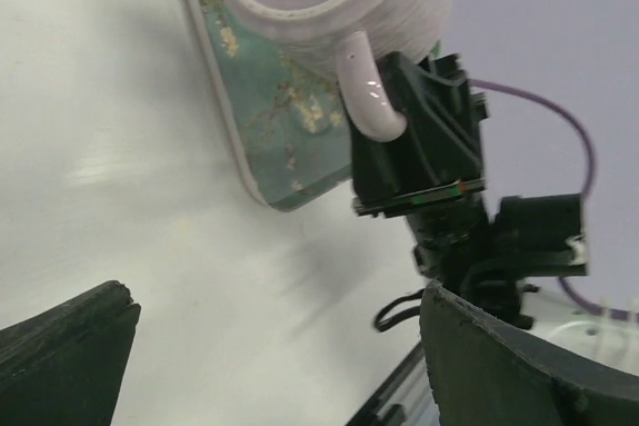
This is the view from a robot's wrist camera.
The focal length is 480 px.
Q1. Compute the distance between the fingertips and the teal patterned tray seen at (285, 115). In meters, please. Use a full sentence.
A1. From the end effector fingertips to the teal patterned tray seen at (285, 115) it is 0.352 m.

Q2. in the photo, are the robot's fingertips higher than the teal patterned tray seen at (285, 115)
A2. No.

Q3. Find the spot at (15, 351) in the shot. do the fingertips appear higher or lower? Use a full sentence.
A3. In the shot, the fingertips appear higher than the spot at (15, 351).

